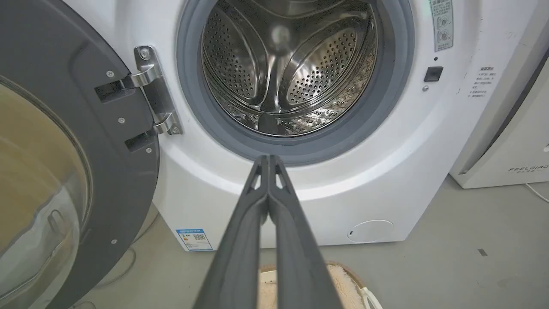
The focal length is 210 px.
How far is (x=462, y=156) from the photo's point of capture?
0.684 meters

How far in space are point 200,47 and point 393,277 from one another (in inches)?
25.91

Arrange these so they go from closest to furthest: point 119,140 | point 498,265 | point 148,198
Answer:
1. point 119,140
2. point 148,198
3. point 498,265

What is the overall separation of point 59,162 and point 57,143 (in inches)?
0.84

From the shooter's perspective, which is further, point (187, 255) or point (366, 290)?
point (187, 255)

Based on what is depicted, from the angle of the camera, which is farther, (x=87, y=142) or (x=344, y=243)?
(x=344, y=243)

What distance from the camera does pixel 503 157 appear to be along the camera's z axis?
1.953 feet

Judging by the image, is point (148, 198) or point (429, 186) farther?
point (429, 186)

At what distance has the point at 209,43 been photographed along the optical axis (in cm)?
35.6

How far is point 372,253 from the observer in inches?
22.35

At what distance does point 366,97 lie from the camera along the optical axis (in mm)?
372

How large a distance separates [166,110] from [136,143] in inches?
2.72

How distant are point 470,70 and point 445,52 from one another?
0.042 metres

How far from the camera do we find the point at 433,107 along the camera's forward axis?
1.101ft

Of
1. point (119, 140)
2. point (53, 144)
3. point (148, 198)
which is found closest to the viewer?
point (53, 144)

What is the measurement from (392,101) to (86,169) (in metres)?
0.441

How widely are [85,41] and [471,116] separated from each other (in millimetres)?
534

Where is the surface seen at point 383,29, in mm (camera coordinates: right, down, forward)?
(160, -170, 293)

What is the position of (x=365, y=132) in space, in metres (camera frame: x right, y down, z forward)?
(0.163, -0.028, 0.363)

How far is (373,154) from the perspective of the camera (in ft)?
1.302

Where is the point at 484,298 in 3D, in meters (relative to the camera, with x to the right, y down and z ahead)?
(0.506, 0.355, 0.458)

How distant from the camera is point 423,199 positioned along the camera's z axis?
1.480 ft

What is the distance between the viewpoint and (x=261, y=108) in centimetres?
46.0
